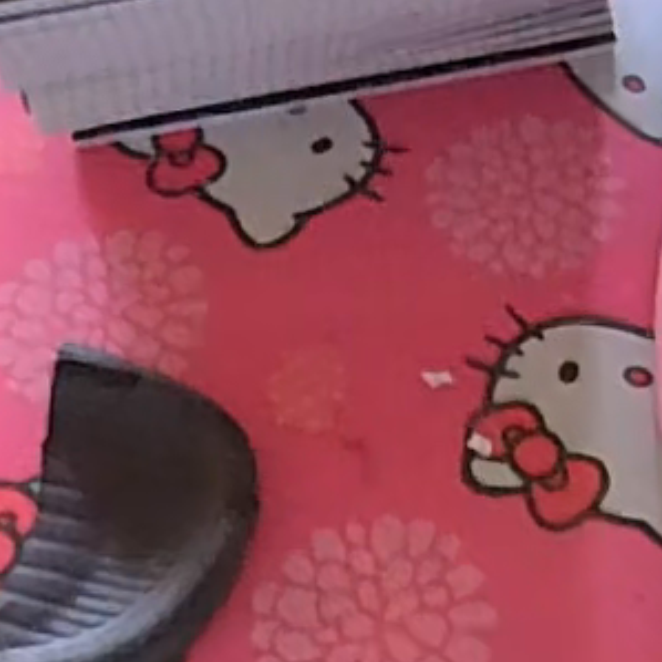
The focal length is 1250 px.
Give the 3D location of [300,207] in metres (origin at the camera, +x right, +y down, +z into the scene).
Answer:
(-0.010, -0.042, 0.424)

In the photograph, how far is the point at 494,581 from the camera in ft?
1.217

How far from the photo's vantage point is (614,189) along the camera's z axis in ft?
1.381

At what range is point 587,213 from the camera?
1.373 ft

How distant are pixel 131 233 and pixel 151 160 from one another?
0.029 meters

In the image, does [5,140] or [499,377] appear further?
[5,140]

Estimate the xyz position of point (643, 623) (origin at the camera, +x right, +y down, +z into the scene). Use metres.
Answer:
(0.089, 0.083, 0.362)

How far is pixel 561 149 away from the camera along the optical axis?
430mm

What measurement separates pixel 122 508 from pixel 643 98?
0.227 meters

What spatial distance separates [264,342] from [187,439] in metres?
0.050

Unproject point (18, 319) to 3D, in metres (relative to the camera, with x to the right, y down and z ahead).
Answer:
(-0.100, -0.004, 0.412)

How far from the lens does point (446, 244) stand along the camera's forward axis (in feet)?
1.366

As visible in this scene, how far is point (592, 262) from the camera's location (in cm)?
41.1

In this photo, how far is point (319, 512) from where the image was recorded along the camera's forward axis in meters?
0.380

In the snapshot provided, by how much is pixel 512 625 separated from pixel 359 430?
0.073 meters

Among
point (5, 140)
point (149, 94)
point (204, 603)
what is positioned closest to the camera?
point (204, 603)

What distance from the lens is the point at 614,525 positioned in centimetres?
37.7

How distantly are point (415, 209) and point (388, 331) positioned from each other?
0.046 m

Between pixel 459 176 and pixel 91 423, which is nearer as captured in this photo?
pixel 91 423

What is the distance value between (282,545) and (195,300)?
0.284 feet

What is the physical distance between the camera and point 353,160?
0.432 meters

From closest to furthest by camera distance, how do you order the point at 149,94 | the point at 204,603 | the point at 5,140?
the point at 204,603 < the point at 149,94 < the point at 5,140

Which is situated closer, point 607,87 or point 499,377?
point 499,377
